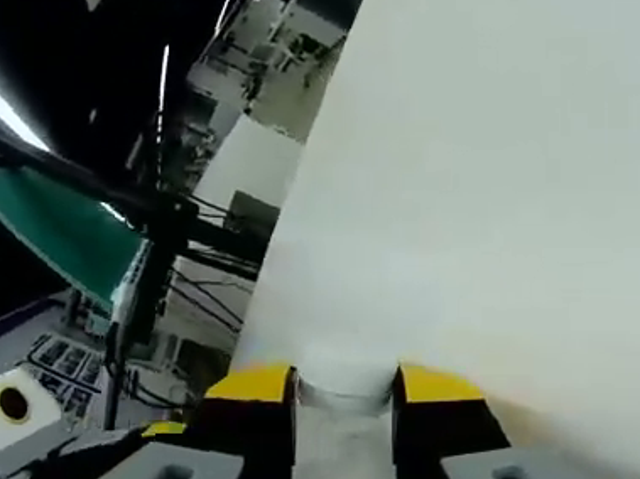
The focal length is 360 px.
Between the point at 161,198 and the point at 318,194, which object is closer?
the point at 318,194

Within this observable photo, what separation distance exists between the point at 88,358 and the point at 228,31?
15.404ft

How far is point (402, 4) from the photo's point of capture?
0.35 metres

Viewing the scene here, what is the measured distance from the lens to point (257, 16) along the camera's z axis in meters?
4.28

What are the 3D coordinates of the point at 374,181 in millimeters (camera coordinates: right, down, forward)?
(41, -44, 267)

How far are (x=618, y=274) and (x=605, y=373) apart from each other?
3.4 centimetres

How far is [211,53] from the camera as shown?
457.9cm

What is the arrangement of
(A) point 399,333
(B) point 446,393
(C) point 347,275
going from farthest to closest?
(C) point 347,275, (A) point 399,333, (B) point 446,393

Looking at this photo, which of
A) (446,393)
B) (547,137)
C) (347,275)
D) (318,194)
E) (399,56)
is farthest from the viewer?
(318,194)

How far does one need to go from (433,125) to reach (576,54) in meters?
0.11

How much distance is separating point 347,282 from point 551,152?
0.16 metres

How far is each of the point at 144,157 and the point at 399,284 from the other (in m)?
5.71

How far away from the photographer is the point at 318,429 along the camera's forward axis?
21.2cm

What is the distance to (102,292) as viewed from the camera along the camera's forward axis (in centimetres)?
34.0

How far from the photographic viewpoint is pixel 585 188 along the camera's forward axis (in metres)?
0.11

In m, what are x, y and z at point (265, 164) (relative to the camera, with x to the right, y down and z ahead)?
(-0.290, -0.399, 1.858)

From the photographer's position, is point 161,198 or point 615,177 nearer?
point 615,177

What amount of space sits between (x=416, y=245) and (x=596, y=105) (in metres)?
0.12

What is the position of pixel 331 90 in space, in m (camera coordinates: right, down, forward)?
(0.015, -0.208, 0.466)

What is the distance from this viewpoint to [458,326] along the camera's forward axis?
0.487 feet

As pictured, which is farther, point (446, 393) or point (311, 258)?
point (311, 258)

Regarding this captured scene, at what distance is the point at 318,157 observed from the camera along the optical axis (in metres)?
0.41

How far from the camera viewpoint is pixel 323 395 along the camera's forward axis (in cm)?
9.8
